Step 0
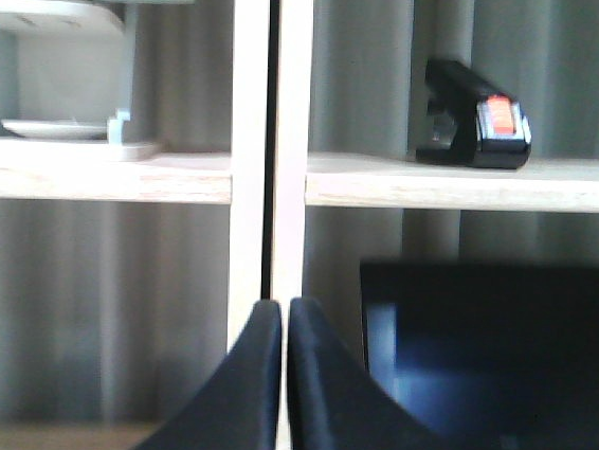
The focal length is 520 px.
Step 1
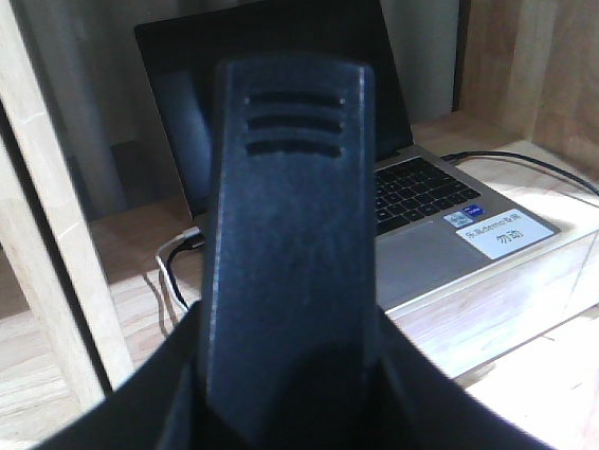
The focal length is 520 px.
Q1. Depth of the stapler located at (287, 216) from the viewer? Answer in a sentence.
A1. Its depth is about 9.2 centimeters.

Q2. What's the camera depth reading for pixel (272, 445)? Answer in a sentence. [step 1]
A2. I'd estimate 9.0 centimeters.

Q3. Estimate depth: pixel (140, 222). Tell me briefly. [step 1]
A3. 60.8 centimeters or so.

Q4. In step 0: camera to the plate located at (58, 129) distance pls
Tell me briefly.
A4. Roughly 37.9 centimeters from the viewpoint.

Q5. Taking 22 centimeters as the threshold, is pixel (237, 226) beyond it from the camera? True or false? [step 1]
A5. false

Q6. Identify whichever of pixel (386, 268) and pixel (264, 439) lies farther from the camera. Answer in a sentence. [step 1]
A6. It would be pixel (386, 268).

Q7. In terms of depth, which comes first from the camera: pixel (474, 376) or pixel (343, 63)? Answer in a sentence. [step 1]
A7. It's pixel (343, 63).

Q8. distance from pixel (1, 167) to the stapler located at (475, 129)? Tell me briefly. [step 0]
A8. Somewhere around 30.1 centimeters.

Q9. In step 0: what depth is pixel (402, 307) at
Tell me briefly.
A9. 60.7 centimeters.

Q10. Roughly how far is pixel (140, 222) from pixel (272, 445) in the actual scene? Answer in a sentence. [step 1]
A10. It comes to 55.1 centimeters.

